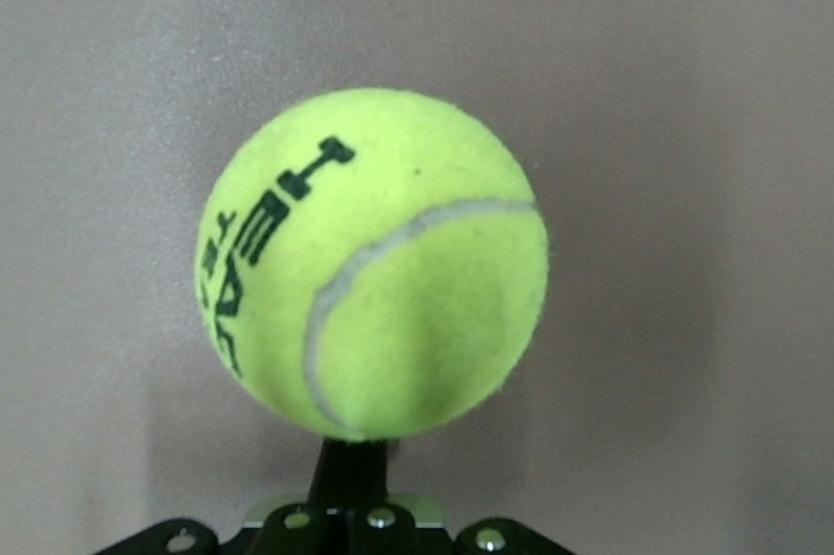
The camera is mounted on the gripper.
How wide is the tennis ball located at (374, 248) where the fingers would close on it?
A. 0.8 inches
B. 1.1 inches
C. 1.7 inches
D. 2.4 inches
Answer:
D
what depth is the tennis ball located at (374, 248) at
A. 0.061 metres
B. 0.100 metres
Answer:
B
